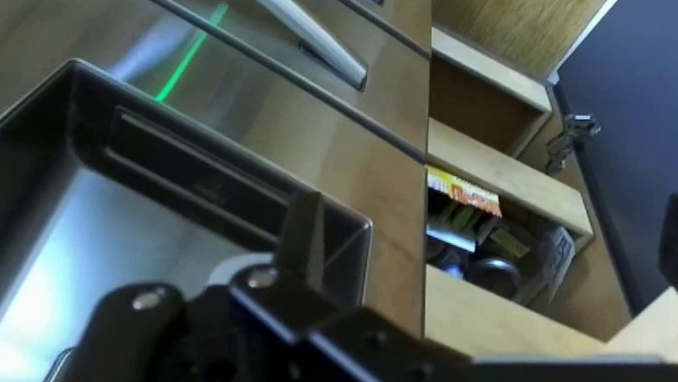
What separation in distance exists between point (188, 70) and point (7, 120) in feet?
0.492

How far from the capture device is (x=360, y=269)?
45.5cm

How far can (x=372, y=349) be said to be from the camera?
0.091 metres

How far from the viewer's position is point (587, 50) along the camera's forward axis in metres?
1.290

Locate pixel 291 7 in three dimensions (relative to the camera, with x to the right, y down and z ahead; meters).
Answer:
(-0.045, -0.176, 0.599)

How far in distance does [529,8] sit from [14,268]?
48.31 inches

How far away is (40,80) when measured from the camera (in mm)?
414

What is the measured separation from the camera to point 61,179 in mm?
471

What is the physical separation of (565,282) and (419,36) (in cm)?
45.4

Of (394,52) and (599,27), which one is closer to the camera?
(394,52)

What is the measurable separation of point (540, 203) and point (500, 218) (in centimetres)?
8.3

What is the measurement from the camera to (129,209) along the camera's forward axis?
0.488m

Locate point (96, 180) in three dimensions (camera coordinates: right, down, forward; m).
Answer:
(-0.182, -0.008, 0.485)

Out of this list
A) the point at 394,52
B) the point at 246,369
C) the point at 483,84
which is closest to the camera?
the point at 246,369

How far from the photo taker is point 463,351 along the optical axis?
64.4 centimetres

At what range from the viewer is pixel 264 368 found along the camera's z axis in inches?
4.74

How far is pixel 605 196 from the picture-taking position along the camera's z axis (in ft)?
3.325

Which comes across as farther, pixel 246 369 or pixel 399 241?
pixel 399 241

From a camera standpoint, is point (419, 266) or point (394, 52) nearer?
point (419, 266)

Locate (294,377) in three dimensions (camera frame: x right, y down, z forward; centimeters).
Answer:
(-0.7, 2.9, 10.1)

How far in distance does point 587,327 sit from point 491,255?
181mm

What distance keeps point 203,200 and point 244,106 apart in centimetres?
8.1

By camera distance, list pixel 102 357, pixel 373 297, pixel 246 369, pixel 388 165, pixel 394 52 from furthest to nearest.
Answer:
pixel 394 52 → pixel 388 165 → pixel 373 297 → pixel 246 369 → pixel 102 357
